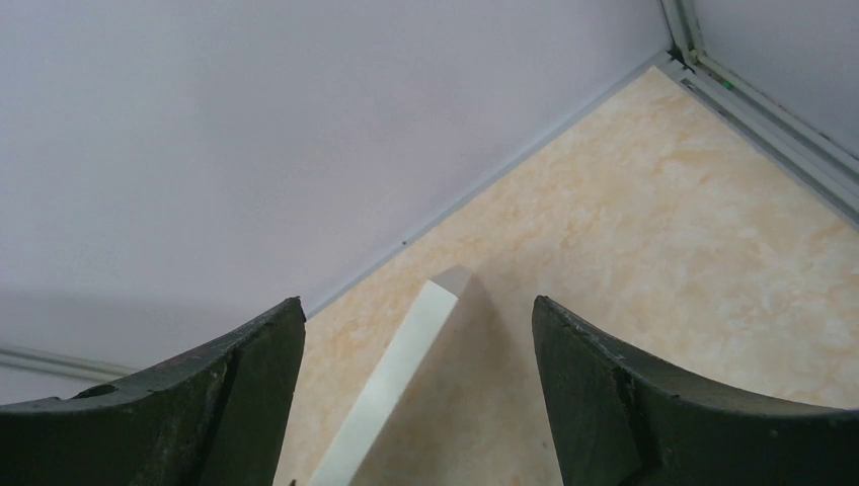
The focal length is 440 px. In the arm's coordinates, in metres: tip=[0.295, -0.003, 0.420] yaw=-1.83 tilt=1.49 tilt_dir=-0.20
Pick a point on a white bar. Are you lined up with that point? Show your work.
White bar: at (434, 304)
Going straight down, the gripper lands at: (684, 459)
Offset right in the picture ~ -0.085 m
Offset up in the picture ~ 0.078 m
Picture right, in the arm's axes = (cos(yaw), sin(yaw)) = (cos(-1.83), sin(-1.83)) = (-0.256, -0.967)
Picture up, in the arm's axes = (-sin(yaw), cos(yaw)) = (0.967, -0.256)
Move = offset right * picture right + offset up * picture up = -0.085 * (-0.256, -0.967) + 0.078 * (0.967, -0.256) = (0.097, 0.062) m
Goal = tip + move = (0.295, -0.003) + (0.097, 0.062) = (0.392, 0.059) m
Length of the move = sqrt(0.097**2 + 0.062**2) = 0.115 m
Lined up (within 0.02 m)? 0.115 >= 0.02, so no
